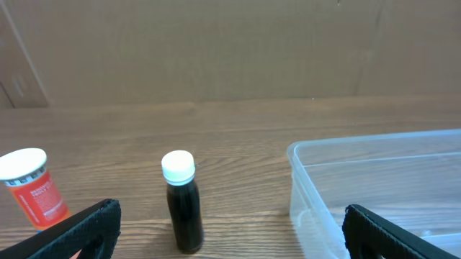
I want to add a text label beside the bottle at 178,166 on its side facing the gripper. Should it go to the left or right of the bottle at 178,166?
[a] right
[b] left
a
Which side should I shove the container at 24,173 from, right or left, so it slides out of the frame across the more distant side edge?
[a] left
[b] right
a
